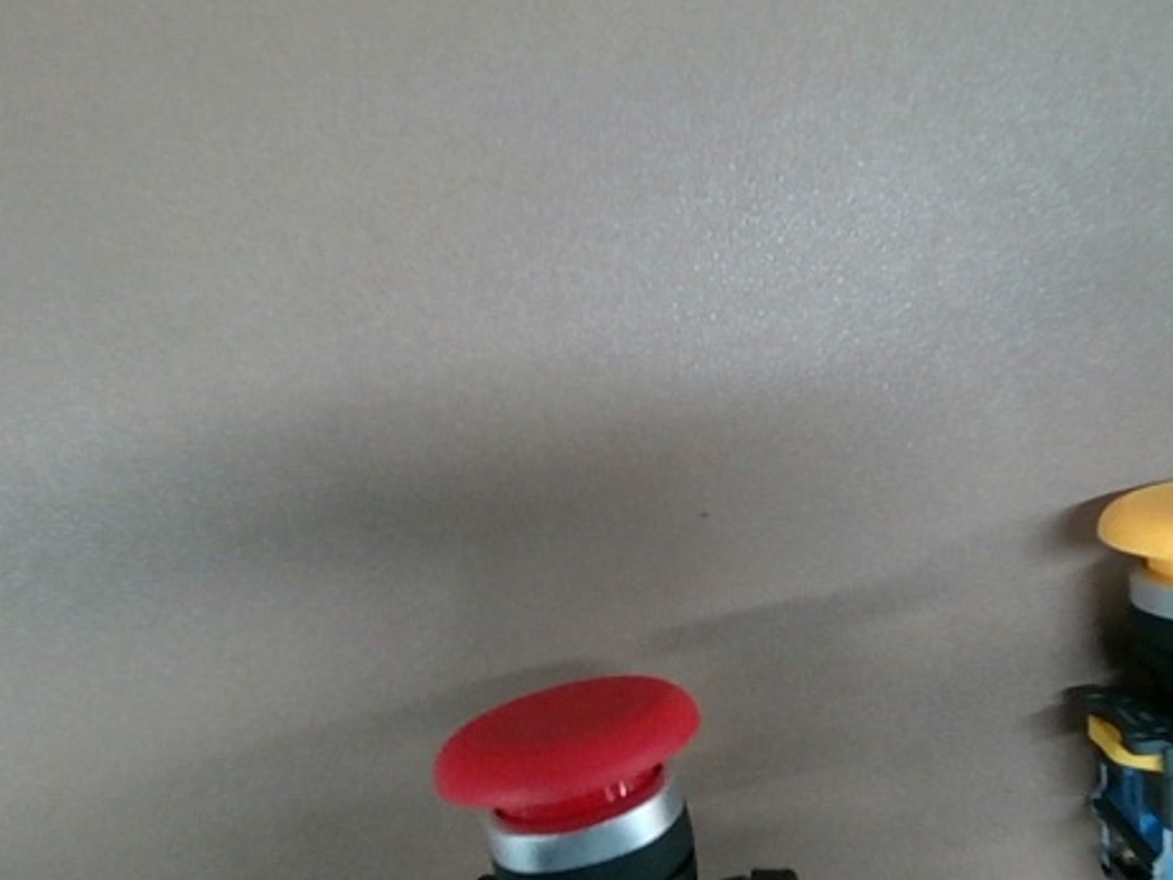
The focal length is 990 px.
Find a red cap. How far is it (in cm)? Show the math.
Position in the image: (561, 759)
Edge pixels: (441, 793), (698, 720)
Size in the image = √((698 − 441)² + (793 − 720)²) = 267 px
Actual size ≈ 3.9 cm
Depth = focal length × actual size ÷ size in the image = 990 × 3.9 ÷ 267 = 14.5 cm
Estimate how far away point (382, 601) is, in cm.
18.3
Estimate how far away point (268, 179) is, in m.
0.17
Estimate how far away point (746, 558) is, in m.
0.18
